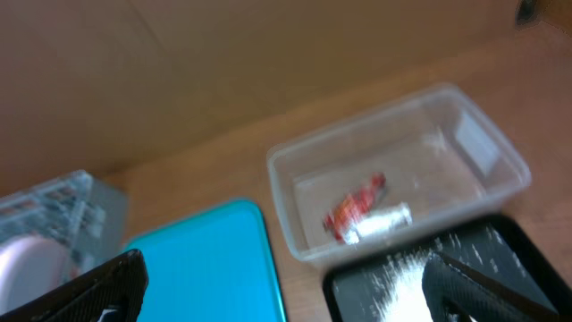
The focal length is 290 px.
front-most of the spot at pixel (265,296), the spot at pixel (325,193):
the spot at pixel (265,296)
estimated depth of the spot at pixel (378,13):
0.53 metres
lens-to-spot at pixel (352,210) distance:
0.47 metres
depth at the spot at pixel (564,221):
0.39 metres
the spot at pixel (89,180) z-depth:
0.60 metres
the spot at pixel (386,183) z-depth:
0.50 metres
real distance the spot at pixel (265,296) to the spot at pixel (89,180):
0.44 metres
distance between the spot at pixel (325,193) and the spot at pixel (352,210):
0.07 metres
